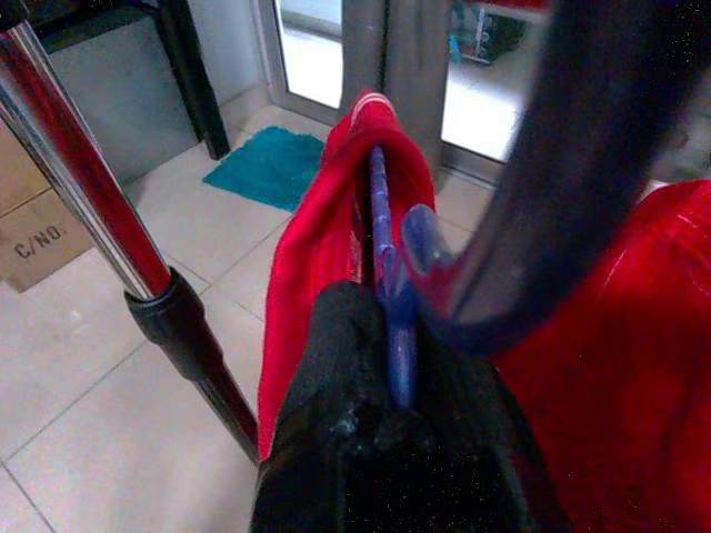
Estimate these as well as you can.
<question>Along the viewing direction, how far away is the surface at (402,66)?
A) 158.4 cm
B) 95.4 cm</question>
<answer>B</answer>
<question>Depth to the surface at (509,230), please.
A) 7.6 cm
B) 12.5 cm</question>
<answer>A</answer>
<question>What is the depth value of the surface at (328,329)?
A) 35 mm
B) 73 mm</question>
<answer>B</answer>
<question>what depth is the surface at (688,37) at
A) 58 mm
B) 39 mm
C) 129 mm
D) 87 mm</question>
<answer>A</answer>
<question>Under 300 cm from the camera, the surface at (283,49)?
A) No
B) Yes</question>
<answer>B</answer>
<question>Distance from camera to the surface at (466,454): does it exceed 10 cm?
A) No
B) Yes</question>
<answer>A</answer>
